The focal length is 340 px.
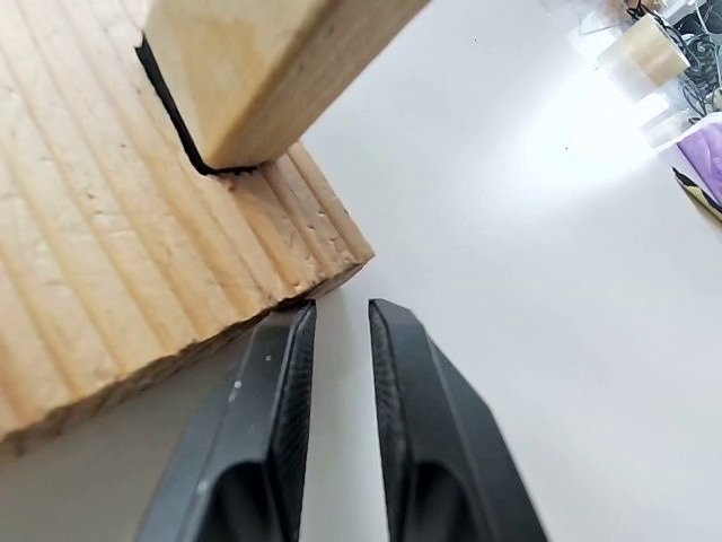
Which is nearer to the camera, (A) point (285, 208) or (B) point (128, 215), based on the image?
(B) point (128, 215)

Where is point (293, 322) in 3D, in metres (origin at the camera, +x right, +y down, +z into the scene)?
(-0.014, 0.008, 0.081)

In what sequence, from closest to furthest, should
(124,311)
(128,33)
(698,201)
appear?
(124,311) → (128,33) → (698,201)

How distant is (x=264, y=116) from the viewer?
75 mm

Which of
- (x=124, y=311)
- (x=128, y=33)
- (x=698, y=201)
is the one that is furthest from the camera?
(x=698, y=201)

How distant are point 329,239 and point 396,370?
0.156 ft

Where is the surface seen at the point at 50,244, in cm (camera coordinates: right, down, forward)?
(-5.9, -0.9, 6.6)

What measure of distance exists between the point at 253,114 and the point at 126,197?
3.3 cm

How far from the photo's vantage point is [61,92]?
7.6cm

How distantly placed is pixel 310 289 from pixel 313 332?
13 millimetres

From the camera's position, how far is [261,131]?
0.263 feet

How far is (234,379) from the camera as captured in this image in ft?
0.214

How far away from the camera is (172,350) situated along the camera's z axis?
0.228 feet

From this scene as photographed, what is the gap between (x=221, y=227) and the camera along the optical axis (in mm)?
83

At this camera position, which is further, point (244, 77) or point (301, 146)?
point (301, 146)

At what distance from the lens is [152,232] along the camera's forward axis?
0.075 metres

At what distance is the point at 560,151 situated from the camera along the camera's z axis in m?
0.237

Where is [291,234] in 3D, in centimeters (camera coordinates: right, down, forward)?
(-1.7, -1.5, 9.2)

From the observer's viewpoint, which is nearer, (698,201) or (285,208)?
(285,208)

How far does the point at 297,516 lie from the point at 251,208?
0.070m

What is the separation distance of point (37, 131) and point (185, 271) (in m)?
0.042

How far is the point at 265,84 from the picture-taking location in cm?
6.6
